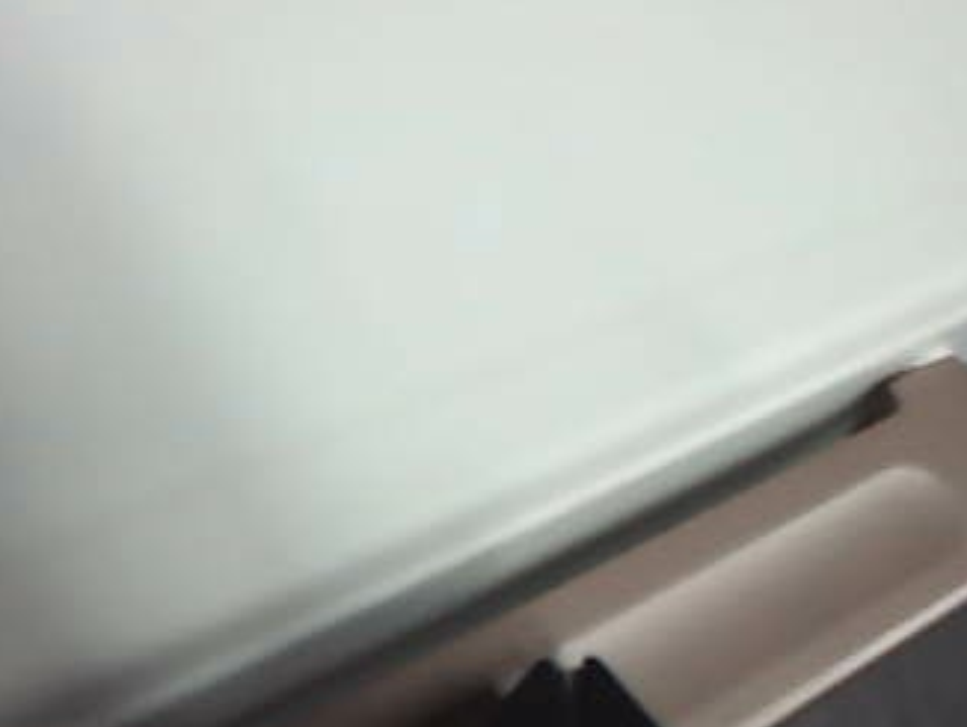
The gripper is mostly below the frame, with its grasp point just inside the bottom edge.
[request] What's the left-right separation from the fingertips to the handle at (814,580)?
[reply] 24mm right.
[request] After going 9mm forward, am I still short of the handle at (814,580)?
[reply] Yes.
